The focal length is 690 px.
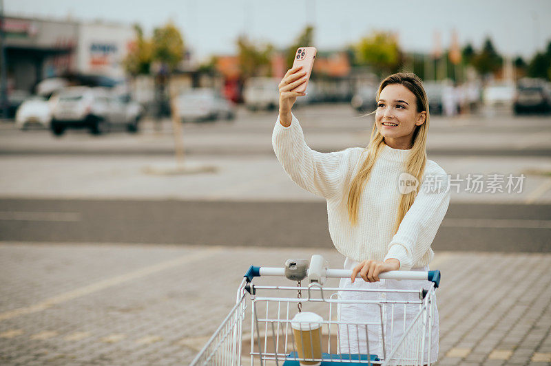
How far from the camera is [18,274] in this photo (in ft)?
24.1

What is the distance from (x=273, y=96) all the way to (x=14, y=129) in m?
22.0

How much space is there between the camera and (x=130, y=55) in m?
45.6

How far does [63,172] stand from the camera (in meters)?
16.6

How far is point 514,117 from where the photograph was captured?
1481 inches

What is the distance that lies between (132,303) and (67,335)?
0.91 m

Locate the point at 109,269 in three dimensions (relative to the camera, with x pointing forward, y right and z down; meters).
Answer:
(7.48, -1.81, 0.94)

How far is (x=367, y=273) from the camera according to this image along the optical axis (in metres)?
2.52

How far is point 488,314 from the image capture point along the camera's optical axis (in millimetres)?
5609

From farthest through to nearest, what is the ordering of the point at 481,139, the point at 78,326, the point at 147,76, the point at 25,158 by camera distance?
the point at 147,76, the point at 481,139, the point at 25,158, the point at 78,326

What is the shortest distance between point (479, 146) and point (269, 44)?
51.2 meters

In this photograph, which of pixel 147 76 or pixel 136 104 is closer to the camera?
pixel 136 104

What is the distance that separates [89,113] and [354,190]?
2665cm

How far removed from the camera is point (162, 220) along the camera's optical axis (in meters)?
10.4

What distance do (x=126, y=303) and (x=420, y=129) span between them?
4079 millimetres

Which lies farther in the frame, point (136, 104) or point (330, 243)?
point (136, 104)

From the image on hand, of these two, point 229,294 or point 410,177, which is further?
point 229,294

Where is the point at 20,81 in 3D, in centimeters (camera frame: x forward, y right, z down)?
(5059, -1877, -747)

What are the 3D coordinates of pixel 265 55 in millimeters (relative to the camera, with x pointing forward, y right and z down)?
(69312, -1006, -12873)

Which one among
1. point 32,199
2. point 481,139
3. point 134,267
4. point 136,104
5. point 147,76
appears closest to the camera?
point 134,267

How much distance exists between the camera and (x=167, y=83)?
45.0m

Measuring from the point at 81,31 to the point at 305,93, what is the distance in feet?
174

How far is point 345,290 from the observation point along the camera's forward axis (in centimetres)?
258
